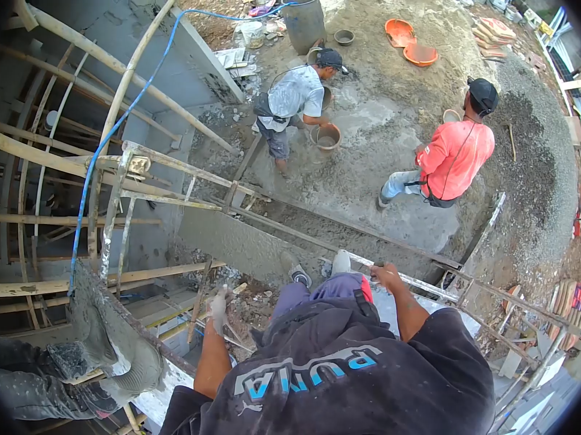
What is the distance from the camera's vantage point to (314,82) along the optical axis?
4.194ft

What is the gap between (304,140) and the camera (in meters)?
2.279

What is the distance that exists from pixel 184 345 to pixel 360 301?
7.211 ft

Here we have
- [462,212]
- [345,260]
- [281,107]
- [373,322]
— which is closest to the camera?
[373,322]

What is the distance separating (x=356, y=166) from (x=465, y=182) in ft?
3.909

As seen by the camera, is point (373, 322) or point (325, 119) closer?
point (373, 322)

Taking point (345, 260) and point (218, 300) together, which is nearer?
point (218, 300)

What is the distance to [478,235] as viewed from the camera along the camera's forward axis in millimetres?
1715

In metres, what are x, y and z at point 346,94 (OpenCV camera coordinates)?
(0.635, -1.366, 2.152)

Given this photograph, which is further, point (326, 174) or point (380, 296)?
point (326, 174)

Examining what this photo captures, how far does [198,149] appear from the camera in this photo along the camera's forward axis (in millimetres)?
2667

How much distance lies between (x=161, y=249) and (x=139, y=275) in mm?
1692

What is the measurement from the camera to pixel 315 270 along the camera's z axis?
4.381 ft

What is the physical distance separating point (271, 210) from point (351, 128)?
123.3 centimetres

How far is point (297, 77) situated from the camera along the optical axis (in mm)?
1312

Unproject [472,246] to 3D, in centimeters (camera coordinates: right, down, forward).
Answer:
(185.6, 31.4, 169.8)

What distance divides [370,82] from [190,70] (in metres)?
2.019

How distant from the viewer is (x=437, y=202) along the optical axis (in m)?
1.215

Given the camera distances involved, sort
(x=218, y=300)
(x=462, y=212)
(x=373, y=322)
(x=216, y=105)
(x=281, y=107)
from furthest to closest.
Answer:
(x=216, y=105) > (x=462, y=212) > (x=281, y=107) > (x=218, y=300) > (x=373, y=322)

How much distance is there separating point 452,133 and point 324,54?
0.971 metres

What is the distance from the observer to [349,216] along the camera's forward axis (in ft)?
6.517

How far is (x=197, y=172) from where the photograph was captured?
113.5cm

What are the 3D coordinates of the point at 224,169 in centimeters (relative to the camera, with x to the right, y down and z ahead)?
(-80.9, -58.4, 260.2)
